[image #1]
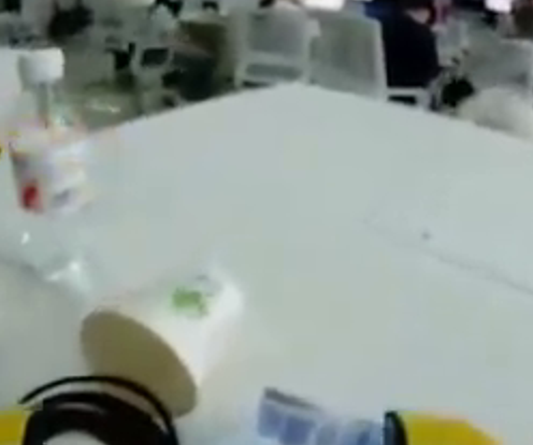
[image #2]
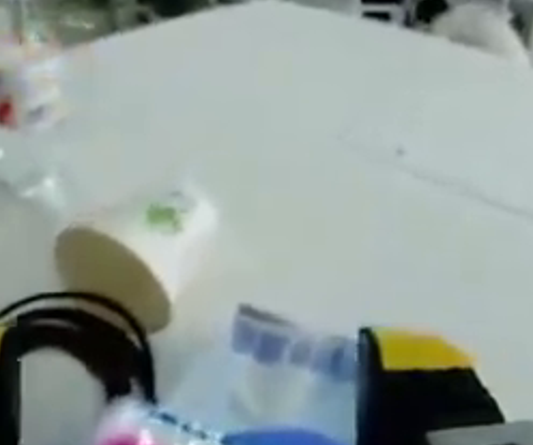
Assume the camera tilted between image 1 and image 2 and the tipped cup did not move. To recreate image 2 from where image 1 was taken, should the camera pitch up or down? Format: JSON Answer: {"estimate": "down"}
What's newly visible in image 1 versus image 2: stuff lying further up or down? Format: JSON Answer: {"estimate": "up"}
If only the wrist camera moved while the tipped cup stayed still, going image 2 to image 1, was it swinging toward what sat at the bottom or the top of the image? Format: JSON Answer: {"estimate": "the top"}
